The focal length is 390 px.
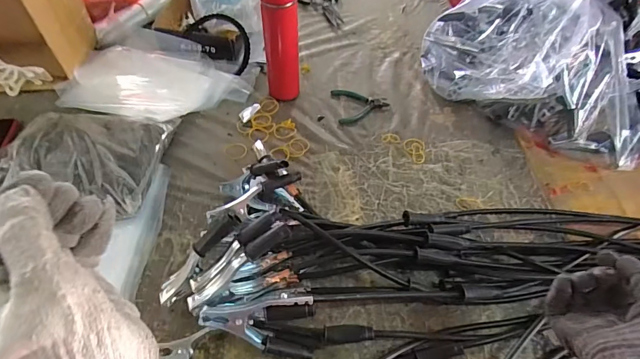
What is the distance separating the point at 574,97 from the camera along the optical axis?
71.3 cm

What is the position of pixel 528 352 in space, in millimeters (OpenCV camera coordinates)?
(275, 228, 510)

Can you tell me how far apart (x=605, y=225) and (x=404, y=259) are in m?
0.351

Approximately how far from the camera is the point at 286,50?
719 millimetres

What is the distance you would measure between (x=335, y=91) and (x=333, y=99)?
2.0 centimetres

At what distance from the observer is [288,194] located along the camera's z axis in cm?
61.7

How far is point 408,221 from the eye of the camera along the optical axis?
574 mm

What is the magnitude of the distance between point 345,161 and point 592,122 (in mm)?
466

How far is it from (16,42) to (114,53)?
248mm

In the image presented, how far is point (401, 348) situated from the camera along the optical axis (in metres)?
0.486

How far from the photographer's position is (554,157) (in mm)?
735

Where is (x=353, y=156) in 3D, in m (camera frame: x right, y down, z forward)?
(0.061, -0.042, 0.707)

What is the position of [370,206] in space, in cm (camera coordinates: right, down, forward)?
(8.3, 4.5, 64.2)

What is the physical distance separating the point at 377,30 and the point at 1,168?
0.819 metres

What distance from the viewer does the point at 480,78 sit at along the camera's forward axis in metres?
0.749

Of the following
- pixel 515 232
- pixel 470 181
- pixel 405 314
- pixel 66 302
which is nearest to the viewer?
pixel 66 302

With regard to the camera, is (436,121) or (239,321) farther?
(436,121)

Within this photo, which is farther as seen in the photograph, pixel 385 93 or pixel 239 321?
pixel 385 93

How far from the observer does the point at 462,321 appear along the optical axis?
1.741 ft

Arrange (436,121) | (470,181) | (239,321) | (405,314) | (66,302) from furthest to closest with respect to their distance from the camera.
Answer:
(436,121) > (470,181) > (405,314) > (239,321) > (66,302)

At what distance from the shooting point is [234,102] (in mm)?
791

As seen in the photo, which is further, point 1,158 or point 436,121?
point 436,121

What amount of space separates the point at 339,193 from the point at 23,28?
79.9cm
